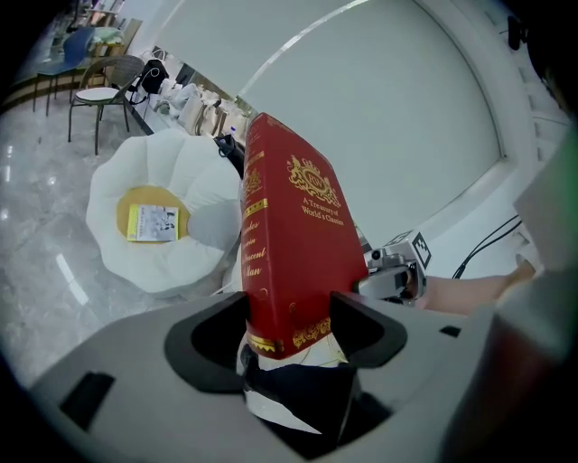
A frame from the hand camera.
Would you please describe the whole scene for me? A gripper with black jaws is holding a red hardcover book with gold decoration in an indoor room with a shiny grey floor. Behind it is a white, scalloped cushion-like seat with a yellow and white item on top, along with chairs and assorted clutter. Part of a person's arm and another mechanical device can be seen on the right.
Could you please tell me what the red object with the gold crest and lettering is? A hardcover book.
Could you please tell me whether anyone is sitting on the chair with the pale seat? No, nobody is sitting there.
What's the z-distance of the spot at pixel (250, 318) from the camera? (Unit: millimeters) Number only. 77
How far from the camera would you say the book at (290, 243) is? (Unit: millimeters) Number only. 98
